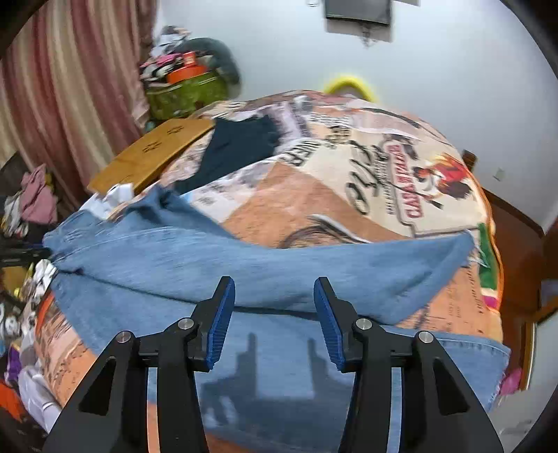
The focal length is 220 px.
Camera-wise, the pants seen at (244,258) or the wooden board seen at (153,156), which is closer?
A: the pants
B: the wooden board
A
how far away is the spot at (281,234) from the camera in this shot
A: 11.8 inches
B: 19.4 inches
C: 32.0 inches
A
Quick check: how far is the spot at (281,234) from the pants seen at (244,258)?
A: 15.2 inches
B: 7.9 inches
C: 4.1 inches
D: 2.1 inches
C
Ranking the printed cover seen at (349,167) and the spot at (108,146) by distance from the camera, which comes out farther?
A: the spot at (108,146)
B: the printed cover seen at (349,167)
A
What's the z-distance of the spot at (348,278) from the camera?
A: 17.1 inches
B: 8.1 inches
B
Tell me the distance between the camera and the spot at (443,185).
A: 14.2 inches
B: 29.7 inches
A
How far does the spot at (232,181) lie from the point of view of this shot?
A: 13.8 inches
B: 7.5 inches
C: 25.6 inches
A
